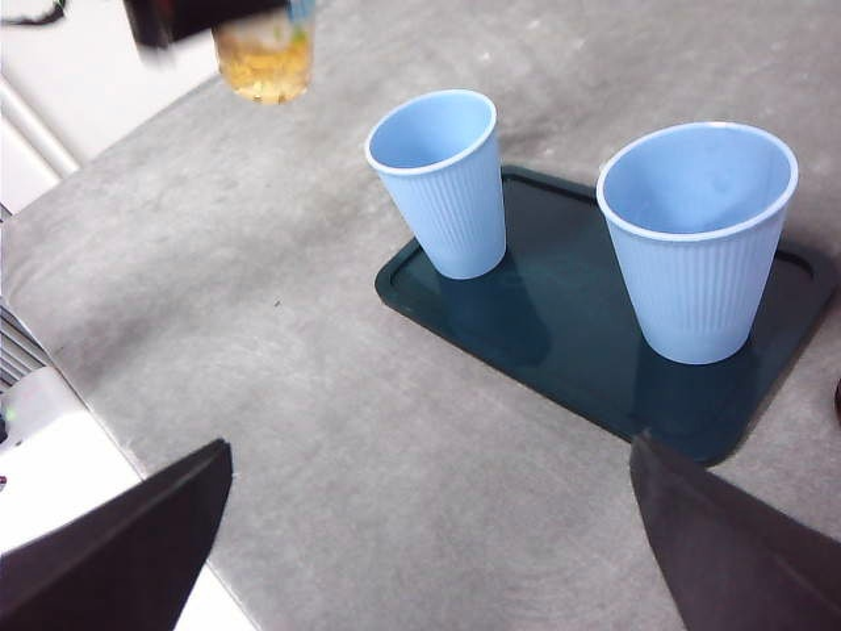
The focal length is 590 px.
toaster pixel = toaster not found
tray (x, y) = 552,317
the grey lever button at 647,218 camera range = no grey lever button in this image
